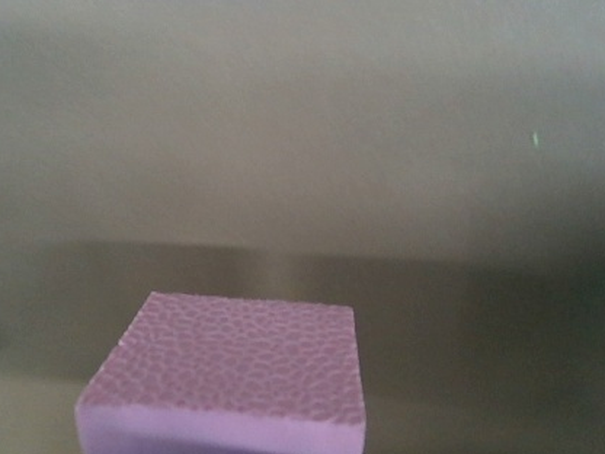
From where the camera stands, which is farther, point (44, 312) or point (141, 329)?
point (44, 312)

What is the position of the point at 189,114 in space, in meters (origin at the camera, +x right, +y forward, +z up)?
(-0.042, 0.211, 0.042)

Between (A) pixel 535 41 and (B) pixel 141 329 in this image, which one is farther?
(A) pixel 535 41

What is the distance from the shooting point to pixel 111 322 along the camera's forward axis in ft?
0.79

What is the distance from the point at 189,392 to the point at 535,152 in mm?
167

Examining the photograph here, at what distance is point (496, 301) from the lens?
244 mm

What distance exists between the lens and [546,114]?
0.22m

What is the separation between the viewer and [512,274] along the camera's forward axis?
0.787 feet

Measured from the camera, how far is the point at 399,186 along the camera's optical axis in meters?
0.23

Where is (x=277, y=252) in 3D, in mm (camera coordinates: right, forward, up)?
(-11, 232, -11)

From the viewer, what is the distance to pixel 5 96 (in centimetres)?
20.6

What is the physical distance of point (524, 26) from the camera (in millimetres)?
205

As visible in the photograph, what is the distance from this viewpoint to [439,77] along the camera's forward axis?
8.28 inches

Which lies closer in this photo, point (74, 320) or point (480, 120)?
point (480, 120)

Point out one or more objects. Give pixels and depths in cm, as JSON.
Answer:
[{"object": "pink block", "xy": [224, 386], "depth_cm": 11.8}]

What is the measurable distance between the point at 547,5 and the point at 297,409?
0.17 meters

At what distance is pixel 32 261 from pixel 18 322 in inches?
1.27
